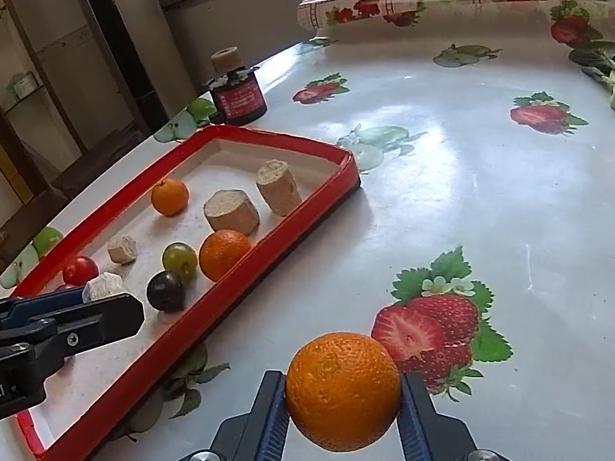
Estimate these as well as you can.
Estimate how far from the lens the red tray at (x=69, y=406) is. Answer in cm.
About 22.8 centimeters from the camera.

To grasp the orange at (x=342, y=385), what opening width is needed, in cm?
I'd estimate 3.1 centimeters.

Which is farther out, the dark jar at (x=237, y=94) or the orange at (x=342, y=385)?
The dark jar.

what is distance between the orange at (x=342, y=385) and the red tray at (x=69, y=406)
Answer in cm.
Close to 23.2 centimeters.

